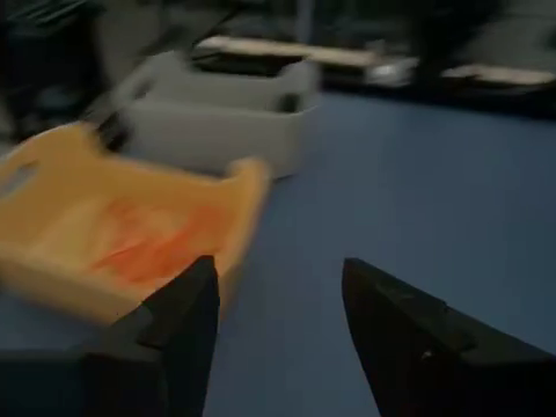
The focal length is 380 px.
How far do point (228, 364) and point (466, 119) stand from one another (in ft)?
1.512

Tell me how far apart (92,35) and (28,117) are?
0.671 metres

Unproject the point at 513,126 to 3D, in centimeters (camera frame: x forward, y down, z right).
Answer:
(52.2, -10.9, 31.3)

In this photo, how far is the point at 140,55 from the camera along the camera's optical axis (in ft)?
8.923

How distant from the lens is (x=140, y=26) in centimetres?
319.2

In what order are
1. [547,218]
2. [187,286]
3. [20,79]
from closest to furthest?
[187,286], [547,218], [20,79]

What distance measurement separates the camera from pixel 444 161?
453mm

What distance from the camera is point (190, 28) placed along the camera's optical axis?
10.490 feet

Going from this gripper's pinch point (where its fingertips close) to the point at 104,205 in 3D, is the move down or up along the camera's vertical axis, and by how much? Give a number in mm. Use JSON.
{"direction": "up", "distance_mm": 23}

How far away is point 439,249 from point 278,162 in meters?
0.172

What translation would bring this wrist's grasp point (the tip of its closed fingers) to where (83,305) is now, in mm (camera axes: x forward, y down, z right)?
(139, 47, -136)

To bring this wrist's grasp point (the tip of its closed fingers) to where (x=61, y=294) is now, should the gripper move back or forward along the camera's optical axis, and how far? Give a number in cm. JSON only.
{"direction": "forward", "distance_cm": 13.5}

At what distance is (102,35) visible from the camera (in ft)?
9.819

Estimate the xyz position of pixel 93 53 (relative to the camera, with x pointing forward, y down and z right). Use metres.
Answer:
(2.164, -0.926, -1.107)

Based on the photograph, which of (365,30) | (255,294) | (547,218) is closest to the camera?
(255,294)

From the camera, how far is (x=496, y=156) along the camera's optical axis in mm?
467

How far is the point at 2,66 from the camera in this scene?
5.143 feet

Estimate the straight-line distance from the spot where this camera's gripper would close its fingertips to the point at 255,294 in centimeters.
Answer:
19.4

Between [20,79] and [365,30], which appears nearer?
[20,79]

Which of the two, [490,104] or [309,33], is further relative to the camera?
[309,33]

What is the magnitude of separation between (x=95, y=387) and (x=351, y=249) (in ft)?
1.036

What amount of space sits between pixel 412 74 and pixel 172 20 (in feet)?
10.992

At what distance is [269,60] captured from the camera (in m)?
0.615

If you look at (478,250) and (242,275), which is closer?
(242,275)

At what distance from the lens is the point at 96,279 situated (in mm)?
206

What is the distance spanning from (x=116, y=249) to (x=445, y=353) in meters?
0.300

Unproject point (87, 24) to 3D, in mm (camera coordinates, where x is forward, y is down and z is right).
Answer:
(2057, -1047, -1087)
